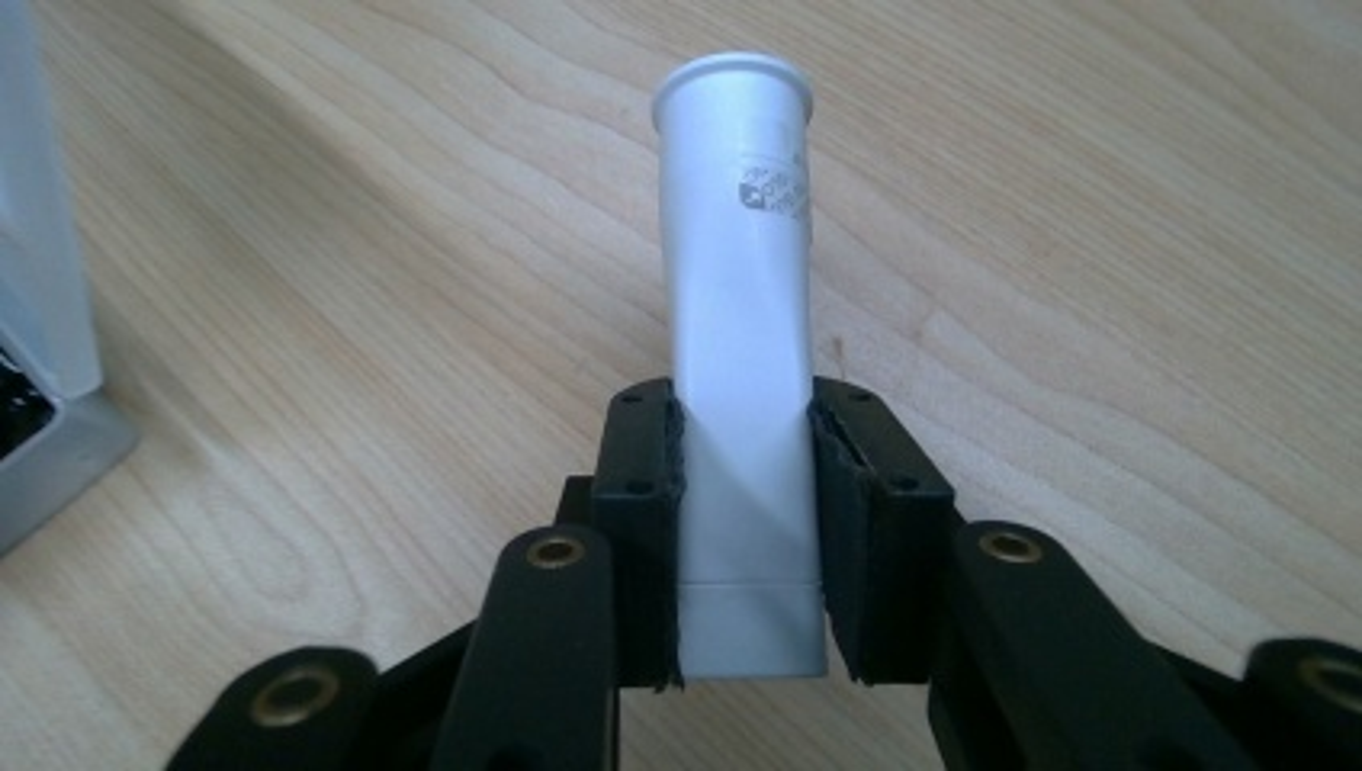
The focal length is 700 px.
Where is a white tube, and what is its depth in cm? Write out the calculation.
Pixel: (734, 101)
Edge pixels: (731, 55), (745, 675)
Apparent span = √((745 − 731)² + (675 − 55)²) = 620 px
Physical span ≈ 7.6 cm
Depth = focal length × physical span / apparent span = 700 × 7.6 / 620 = 8.6 cm
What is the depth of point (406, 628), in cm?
12.9
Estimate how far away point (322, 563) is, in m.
0.132
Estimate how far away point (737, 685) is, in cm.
12.6
